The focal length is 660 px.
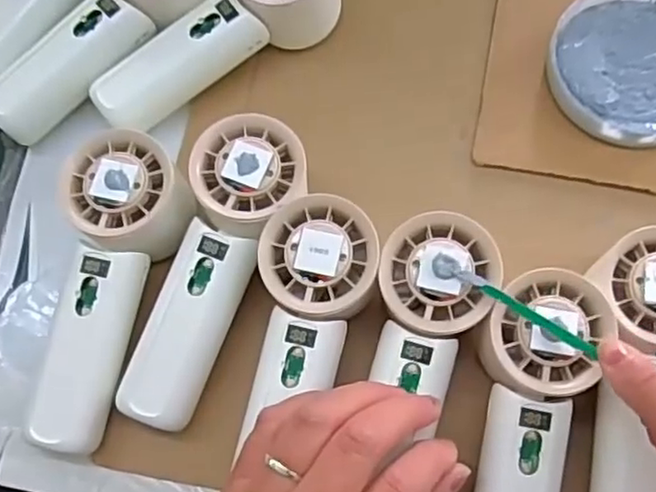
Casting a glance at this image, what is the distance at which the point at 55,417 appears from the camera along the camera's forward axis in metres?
0.314

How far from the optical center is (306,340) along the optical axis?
0.312 m

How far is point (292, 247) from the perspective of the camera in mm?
313

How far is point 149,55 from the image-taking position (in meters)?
0.371

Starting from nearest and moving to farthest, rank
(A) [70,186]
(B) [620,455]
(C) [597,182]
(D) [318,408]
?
(D) [318,408]
(B) [620,455]
(A) [70,186]
(C) [597,182]

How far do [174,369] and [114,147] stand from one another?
11.7cm

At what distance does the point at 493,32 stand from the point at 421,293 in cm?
19.2

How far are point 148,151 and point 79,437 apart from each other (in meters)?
0.144

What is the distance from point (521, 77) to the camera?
396 mm

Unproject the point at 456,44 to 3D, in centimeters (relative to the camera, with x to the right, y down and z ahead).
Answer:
(7.9, -12.3, 40.8)

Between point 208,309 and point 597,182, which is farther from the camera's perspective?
point 597,182

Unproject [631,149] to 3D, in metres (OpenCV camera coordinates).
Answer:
(0.172, -0.054, 0.368)

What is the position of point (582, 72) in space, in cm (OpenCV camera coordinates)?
(15.0, -10.2, 38.7)

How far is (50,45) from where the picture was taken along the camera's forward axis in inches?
14.92

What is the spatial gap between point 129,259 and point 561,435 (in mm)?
224

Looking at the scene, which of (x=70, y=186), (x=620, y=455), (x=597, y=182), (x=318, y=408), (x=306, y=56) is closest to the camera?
(x=318, y=408)

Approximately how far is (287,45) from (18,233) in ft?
0.624

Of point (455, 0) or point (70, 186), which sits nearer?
point (70, 186)

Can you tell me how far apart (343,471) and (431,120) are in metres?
0.229

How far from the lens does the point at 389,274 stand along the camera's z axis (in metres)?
0.311

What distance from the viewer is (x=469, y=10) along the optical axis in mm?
415

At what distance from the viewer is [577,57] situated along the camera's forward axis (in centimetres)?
39.0
